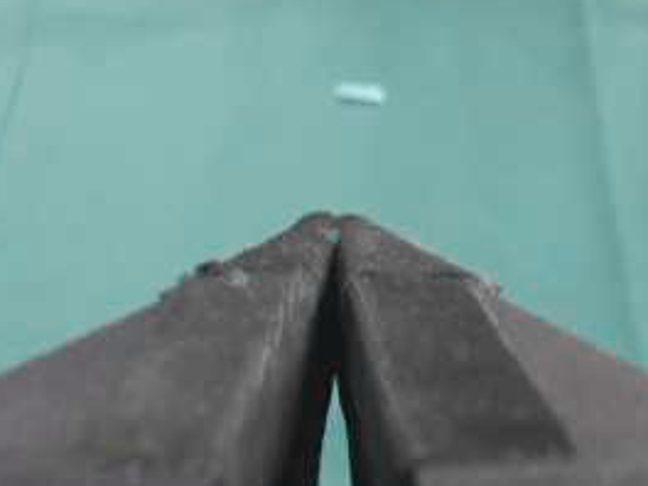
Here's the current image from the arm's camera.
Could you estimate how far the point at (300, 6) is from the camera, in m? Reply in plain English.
In camera coordinates, the point at (300, 6) has a depth of 0.681 m.
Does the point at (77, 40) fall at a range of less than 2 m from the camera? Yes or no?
Yes
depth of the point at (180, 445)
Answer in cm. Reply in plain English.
From the lens, the point at (180, 445) is about 6.9 cm away.
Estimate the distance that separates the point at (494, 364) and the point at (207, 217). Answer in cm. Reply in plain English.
The estimated distance from the point at (207, 217) to the point at (494, 364) is 49.3 cm.
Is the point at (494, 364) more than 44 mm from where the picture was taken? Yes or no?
Yes
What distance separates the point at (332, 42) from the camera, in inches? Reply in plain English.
Relative to the camera, the point at (332, 42) sits at a depth of 26.0 in.
